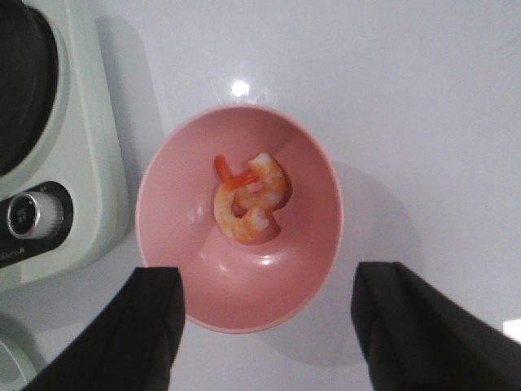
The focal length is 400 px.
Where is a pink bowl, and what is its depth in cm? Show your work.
Position in the image: (242, 288)
Endpoints: (173, 132), (308, 300)
Size in pixels = √((308 − 173)² + (300 − 132)²) = 216 px
Real size ≈ 13.0 cm
Depth = focal length × real size ÷ size in pixels = 400 × 13.0 ÷ 216 = 24.1 cm
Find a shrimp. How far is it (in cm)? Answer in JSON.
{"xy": [245, 228], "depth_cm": 27.7}
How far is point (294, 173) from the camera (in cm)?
26.2
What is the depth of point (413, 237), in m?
0.249
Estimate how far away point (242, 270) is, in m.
0.277
